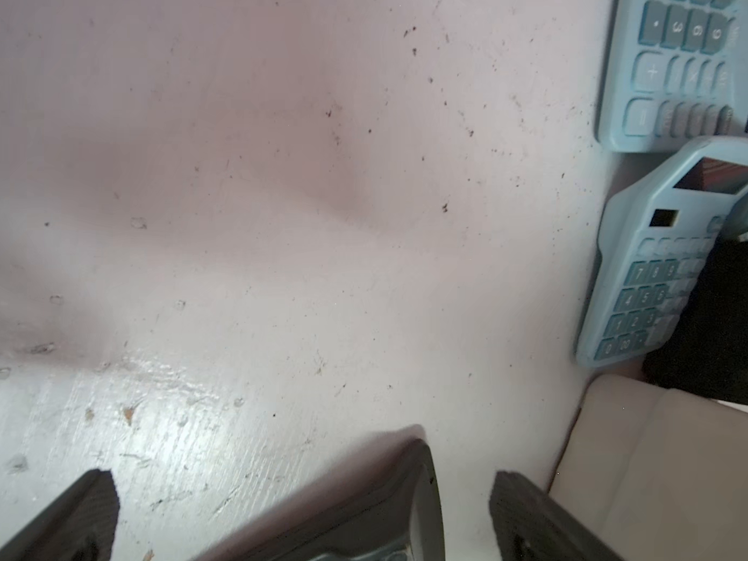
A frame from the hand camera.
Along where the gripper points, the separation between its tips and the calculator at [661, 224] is 15.5 cm.
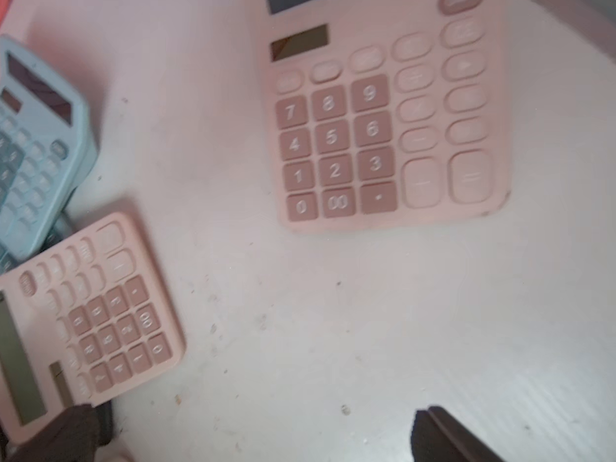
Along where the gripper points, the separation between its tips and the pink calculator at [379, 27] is 13.2 cm.
